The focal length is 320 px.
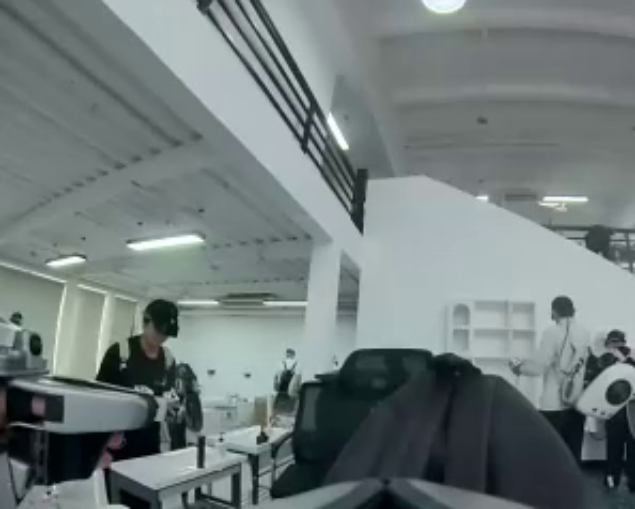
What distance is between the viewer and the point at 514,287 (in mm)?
2897

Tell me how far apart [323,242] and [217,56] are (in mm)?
1781

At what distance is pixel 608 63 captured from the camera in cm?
305.8

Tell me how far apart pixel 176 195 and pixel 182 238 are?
693 millimetres

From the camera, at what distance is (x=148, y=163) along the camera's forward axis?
95.86 inches

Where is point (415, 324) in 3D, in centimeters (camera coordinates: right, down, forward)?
(99.6, 70.5, 313.7)

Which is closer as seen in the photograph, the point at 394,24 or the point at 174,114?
the point at 174,114

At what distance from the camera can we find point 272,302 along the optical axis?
453.0 cm

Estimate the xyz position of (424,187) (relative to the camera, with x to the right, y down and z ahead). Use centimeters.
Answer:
(118.1, -79.2, 353.6)

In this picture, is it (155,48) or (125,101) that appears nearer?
(155,48)

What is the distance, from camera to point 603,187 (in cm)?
444.6

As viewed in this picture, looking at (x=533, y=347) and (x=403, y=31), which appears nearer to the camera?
(x=533, y=347)

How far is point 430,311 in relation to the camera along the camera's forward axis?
3.123 m

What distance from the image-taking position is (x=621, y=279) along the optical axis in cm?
247.8

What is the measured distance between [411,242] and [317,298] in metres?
1.229

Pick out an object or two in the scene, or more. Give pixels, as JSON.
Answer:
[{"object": "backpack", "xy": [458, 433]}]

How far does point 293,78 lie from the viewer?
2564 millimetres

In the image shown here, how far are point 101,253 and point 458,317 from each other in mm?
4492
